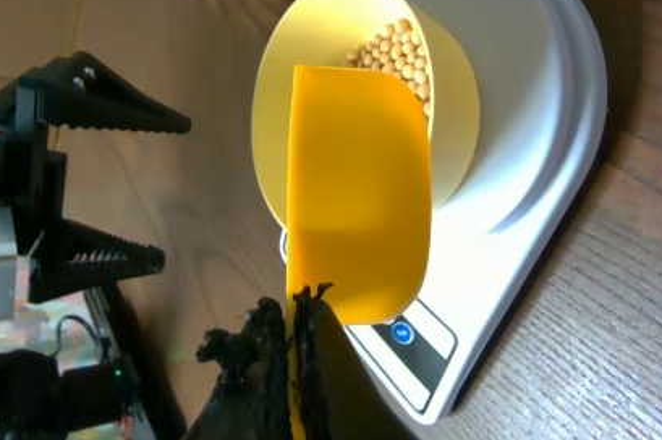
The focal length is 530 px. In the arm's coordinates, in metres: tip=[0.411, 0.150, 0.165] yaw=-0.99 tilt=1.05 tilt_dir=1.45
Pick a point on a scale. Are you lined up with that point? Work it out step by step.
Scale: at (509, 8)
Where the gripper would land if lowered straight down: (648, 301)
Gap right in the picture ≈ -0.022 m
Gap up in the picture ≈ 0.114 m
Picture right, in the arm's axes = (cos(yaw), sin(yaw)) = (cos(-0.99), sin(-0.99)) = (0.549, -0.836)
Picture up, in the arm's axes = (-sin(yaw), cos(yaw)) = (0.836, 0.549)
Move = gap right · picture right + gap up · picture up = -0.022 · (0.549, -0.836) + 0.114 · (0.836, 0.549) = (0.083, 0.081) m
Target = tip + move = (0.411, 0.150) + (0.083, 0.081) = (0.494, 0.231) m
Distance to move = √(0.083² + 0.081²) = 0.116 m
Lined up (within 0.02 m)? 0.116 ≥ 0.02, so no
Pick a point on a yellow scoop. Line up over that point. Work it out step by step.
Yellow scoop: at (356, 148)
Where the gripper would land if lowered straight down: (648, 301)
Gap right in the picture ≈ -0.001 m
Gap up in the picture ≈ 0.041 m
Picture right, in the arm's axes = (cos(yaw), sin(yaw)) = (cos(-0.99), sin(-0.99)) = (0.549, -0.836)
Picture up, in the arm's axes = (-sin(yaw), cos(yaw)) = (0.836, 0.549)
Move = gap right · picture right + gap up · picture up = -0.001 · (0.549, -0.836) + 0.041 · (0.836, 0.549) = (0.034, 0.023) m
Target = tip + move = (0.411, 0.150) + (0.034, 0.023) = (0.445, 0.173) m
Distance to move = √(0.034² + 0.023²) = 0.041 m
Lined up to begin with (within 0.02 m)? 0.041 ≥ 0.02, so no
